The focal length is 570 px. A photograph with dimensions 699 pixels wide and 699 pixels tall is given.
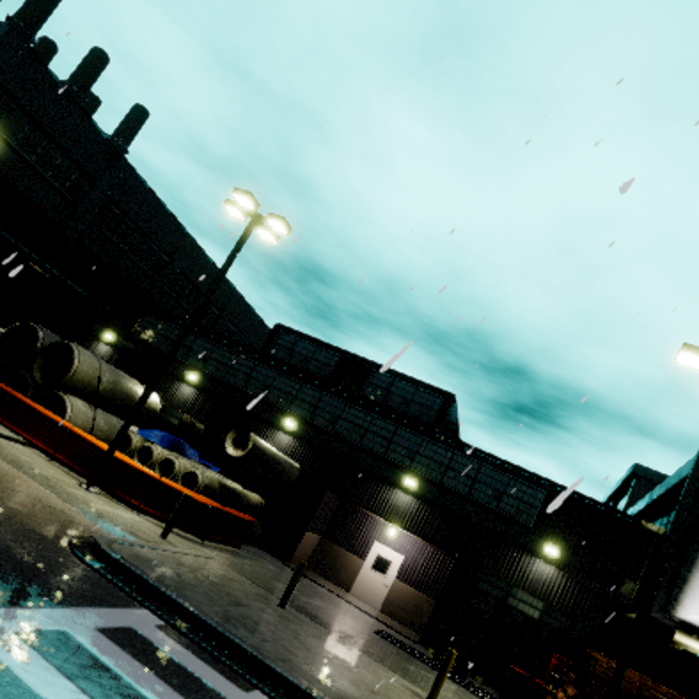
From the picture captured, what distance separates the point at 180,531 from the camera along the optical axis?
17502 mm

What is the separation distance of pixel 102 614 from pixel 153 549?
4575mm

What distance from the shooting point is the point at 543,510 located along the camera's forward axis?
21511 mm

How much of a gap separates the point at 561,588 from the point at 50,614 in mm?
18317

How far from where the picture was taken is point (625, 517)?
20588mm

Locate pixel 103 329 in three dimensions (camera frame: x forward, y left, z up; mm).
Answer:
(30923, 13330, 914)

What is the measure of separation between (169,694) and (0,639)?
80.4 inches

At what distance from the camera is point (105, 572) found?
32.1 feet

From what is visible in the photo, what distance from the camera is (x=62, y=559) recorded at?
9496 millimetres

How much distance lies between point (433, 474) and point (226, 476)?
9.38 meters

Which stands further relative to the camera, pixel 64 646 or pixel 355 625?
pixel 355 625

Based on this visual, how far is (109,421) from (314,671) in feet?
51.3

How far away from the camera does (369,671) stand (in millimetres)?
11824

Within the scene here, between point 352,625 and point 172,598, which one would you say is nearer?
point 172,598

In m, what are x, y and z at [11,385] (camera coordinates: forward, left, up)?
(22.16, 13.23, -1.56)

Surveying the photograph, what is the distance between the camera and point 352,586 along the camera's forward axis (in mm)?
23972

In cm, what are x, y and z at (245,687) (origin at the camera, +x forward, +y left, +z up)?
(812, 155, -508)

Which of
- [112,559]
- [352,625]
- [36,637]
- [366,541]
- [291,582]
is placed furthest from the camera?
[366,541]

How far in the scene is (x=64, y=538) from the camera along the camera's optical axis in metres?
10.8

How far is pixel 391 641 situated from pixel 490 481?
25.9ft

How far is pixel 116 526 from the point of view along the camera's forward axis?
13.6m

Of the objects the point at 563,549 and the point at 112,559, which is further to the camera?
the point at 563,549

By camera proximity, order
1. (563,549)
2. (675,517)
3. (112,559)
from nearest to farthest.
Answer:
(112,559), (675,517), (563,549)
